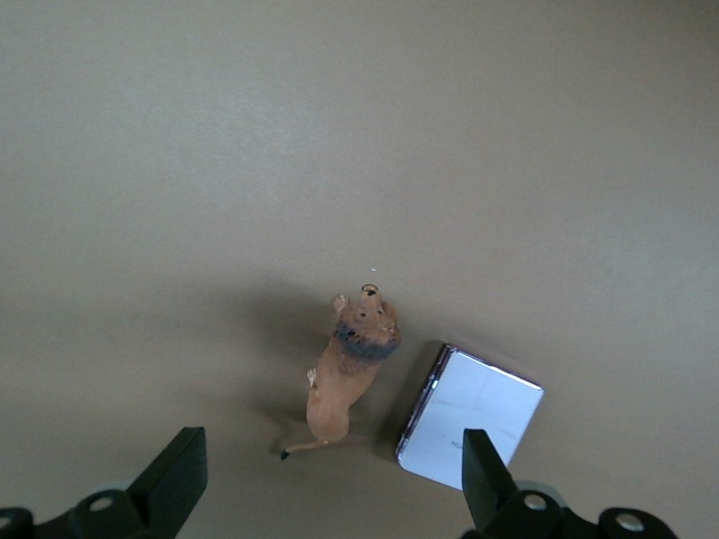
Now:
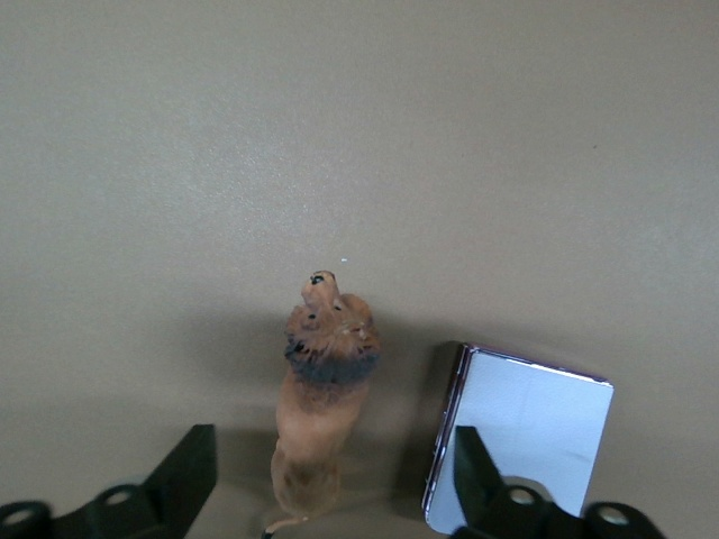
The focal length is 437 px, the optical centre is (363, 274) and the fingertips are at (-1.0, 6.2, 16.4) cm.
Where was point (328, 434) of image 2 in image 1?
[353, 390]
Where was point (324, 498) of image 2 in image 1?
[341, 431]
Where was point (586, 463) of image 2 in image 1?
[514, 440]
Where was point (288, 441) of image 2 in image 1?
[324, 391]
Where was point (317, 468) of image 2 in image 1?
[341, 411]
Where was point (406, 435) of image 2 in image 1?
[392, 399]
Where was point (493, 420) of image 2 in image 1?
[457, 400]
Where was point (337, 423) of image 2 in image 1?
[360, 384]
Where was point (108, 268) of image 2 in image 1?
[201, 246]
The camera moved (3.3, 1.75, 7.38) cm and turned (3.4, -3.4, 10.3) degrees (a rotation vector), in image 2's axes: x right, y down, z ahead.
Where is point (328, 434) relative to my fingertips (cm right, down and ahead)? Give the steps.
Same point in image 1: (353, 390)
Lens distortion: small
Without the rotation = (353, 390) rotated by (-3.4, 3.4, -10.3) degrees = (403, 416)
Disparity in x = 403 - 328 = 75 px
Pixels from centre = 403 - 363 = 40 px
Depth = (focal length * move right - pixels from centre * move ahead) / disparity = (437 * 3.3 - 40 * 7.38) / 75 = (1442.1 - 295.2) / 75 = 1146.9 / 75 = 15.3 cm
Right of the camera = (x - centre x) * depth / focal length = (328 - 363) * 15.3 / 437 = -1.2 cm
Down from the camera = (y - centre y) * depth / focal length = (434 - 274) * 15.3 / 437 = 5.6 cm
Offset = (right, down, depth) - fingertips = (-1.2, 5.6, 15.3) - (-1.0, 6.2, 16.4) = (-0.2, -0.6, -1.1) cm
Would closing now pinch that exact spot? yes
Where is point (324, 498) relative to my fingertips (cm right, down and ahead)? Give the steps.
Same point in image 1: (341, 431)
Lens distortion: small
Without the rotation = (341, 431) rotated by (-3.4, 3.4, -10.3) degrees = (398, 460)
Disparity in x = 398 - 324 = 74 px
Pixels from centre = 398 - 363 = 35 px
Depth = (focal length * move right - pixels from centre * move ahead) / disparity = (437 * 3.3 - 35 * 7.38) / 74 = (1442.1 - 258.3) / 74 = 1183.8 / 74 = 16.0 cm
Right of the camera = (x - centre x) * depth / focal length = (324 - 363) * 16.0 / 437 = -1.4 cm
Down from the camera = (y - centre y) * depth / focal length = (498 - 274) * 16.0 / 437 = 8.2 cm
Offset = (right, down, depth) - fingertips = (-1.4, 8.2, 16.0) - (-1.0, 6.2, 16.4) = (-0.4, 2.0, -0.4) cm
Would closing now pinch that exact spot? no
